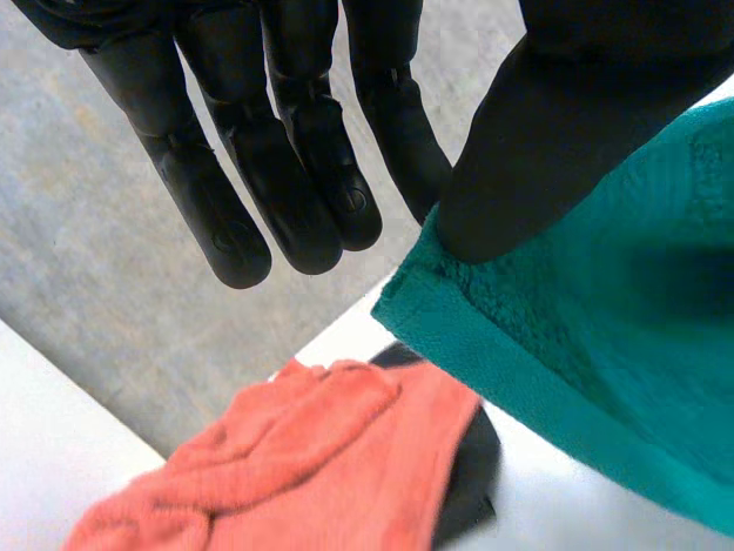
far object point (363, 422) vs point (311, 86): Point (363, 422).
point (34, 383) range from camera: 58.9 cm.
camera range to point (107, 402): 67.1 cm.
